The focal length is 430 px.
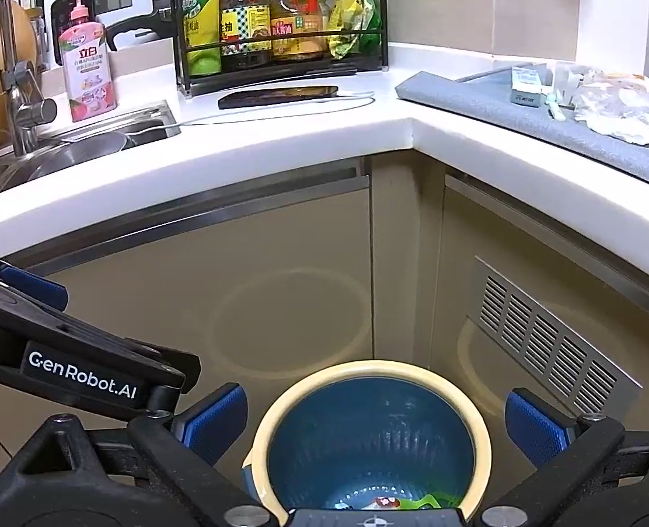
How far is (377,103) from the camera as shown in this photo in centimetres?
52.8

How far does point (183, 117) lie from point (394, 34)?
1.620ft

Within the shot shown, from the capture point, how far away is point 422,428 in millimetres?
587

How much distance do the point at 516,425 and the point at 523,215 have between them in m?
0.291

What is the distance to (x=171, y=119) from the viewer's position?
0.599m

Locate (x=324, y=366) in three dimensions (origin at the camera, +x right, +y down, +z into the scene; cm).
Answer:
(-0.1, 14.1, 59.4)

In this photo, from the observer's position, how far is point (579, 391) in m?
0.340

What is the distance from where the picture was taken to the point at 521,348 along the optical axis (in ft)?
1.344

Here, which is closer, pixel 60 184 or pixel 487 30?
pixel 60 184

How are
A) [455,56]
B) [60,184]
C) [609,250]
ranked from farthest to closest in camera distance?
[455,56]
[60,184]
[609,250]

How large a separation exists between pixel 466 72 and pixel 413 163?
0.279 m

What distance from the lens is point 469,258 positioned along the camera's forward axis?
46.1cm

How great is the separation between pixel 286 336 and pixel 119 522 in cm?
49.1

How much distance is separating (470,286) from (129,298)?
0.373m

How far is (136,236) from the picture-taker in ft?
1.323

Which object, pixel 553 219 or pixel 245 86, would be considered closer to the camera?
pixel 553 219

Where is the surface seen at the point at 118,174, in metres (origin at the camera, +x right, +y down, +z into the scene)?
(-0.195, -0.084, 0.372)

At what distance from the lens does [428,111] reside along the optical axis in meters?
0.473

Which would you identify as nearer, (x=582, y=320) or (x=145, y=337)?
(x=582, y=320)

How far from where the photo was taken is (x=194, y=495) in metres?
0.061

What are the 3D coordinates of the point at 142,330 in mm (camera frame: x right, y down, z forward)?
(-201, 71, 448)

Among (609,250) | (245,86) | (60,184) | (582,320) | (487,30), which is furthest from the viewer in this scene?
(245,86)

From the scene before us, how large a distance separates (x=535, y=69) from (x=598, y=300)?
0.472 metres
